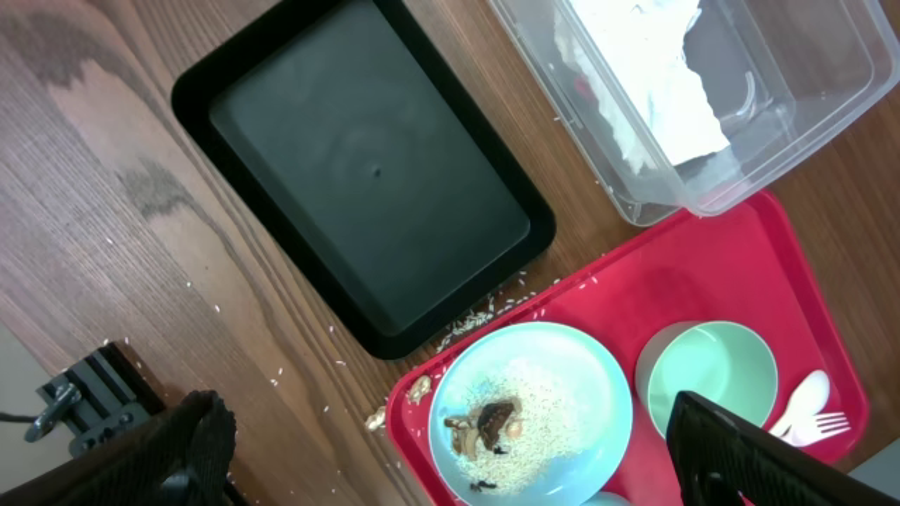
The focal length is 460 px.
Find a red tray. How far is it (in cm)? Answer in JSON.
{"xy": [710, 267], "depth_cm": 43.2}
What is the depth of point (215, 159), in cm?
38.4
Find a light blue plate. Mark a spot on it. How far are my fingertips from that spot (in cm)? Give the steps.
Where the fingertips would meet: pixel (446, 415), depth ≈ 9.5 cm
Light blue plate: pixel (557, 346), depth ≈ 41.7 cm
Forward = object depth - fingertip depth = 41.7 - 9.5 = 32.2 cm
Right of the fingertips ≈ 9.8 cm
Down from the fingertips ≈ 5.1 cm
Straight-line distance = √(forward² + right² + down²) = √(32.2² + 9.8² + 5.1²) = 34.0 cm
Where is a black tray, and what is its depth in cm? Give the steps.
Pixel: (329, 114)
Opposite edges: (270, 232), (463, 88)
Span in pixels = √((463 - 270)² + (232 - 88)²) = 241 px
True span ≈ 20.8 cm
Distance from the camera = focal length × true span / span in pixels = 460 × 20.8 / 241 = 39.7 cm
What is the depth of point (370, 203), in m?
0.40
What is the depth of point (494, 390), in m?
0.42
